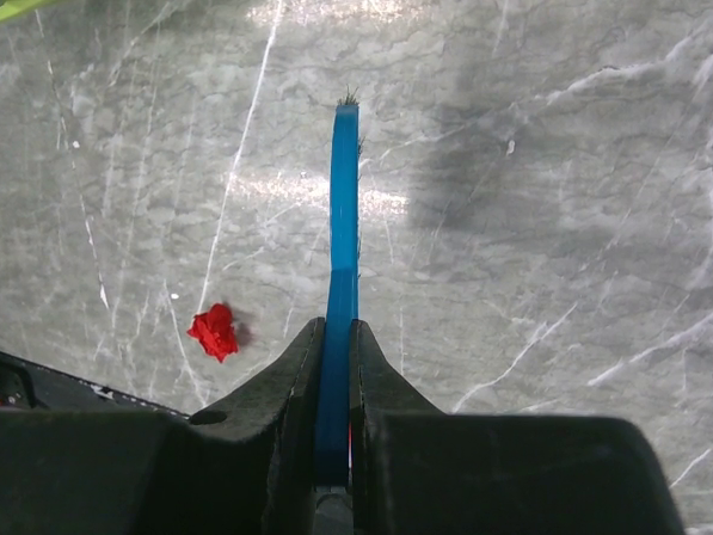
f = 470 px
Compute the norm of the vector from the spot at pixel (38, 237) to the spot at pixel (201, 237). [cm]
19.1 centimeters
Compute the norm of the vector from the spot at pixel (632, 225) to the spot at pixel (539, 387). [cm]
12.0 centimeters
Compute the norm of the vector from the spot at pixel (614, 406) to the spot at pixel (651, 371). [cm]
3.3 centimeters
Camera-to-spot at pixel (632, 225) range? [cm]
24.9 centimeters
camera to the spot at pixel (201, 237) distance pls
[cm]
36.0 centimeters
